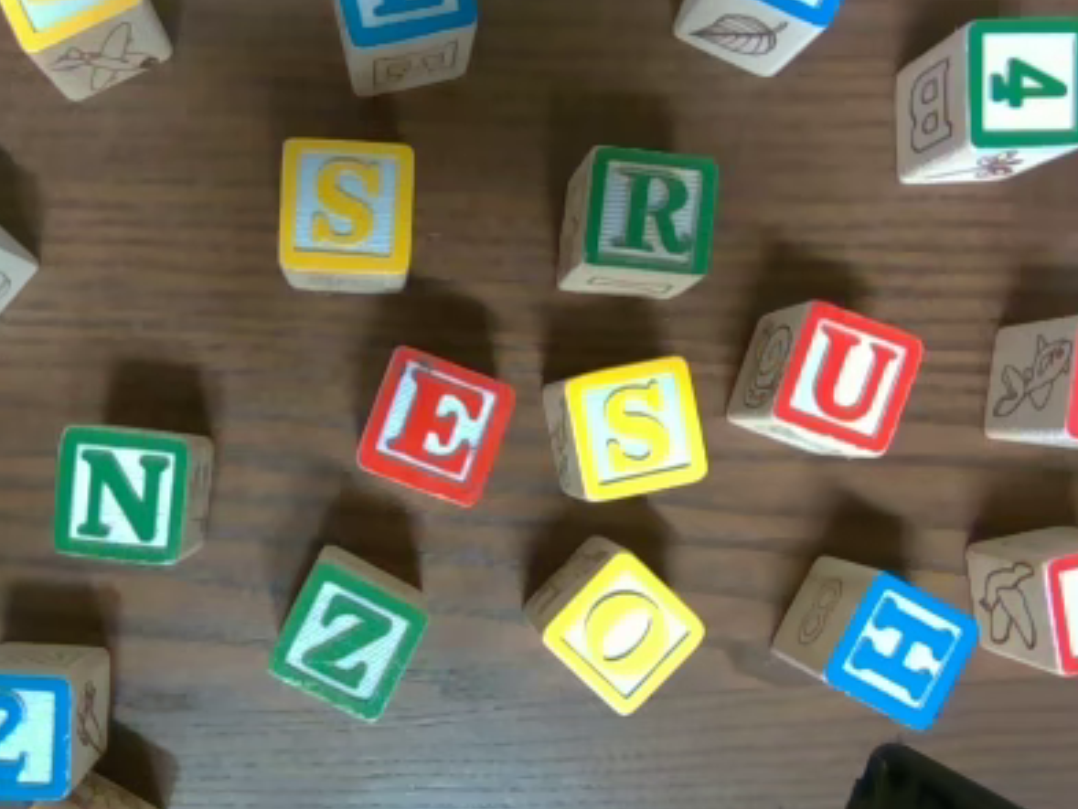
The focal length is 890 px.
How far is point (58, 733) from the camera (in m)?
0.207
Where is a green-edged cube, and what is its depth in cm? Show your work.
Pixel: (355, 629)
Opposite edges: (320, 696), (382, 574)
Size in the image = sqrt((382 - 320)**2 + (696 - 574)**2) = 137 px
True size ~ 3.2 cm
Depth = focal length * true size / size in the image = 890 * 3.2 / 137 = 20.8 cm
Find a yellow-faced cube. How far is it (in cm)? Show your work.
Pixel: (346, 179)
Opposite edges: (281, 216), (410, 216)
Size in the image = 410 - 281 = 129 px
True size ~ 2.9 cm
Depth = focal length * true size / size in the image = 890 * 2.9 / 129 = 20.0 cm
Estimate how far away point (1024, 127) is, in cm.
20.9
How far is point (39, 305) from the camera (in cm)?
23.1
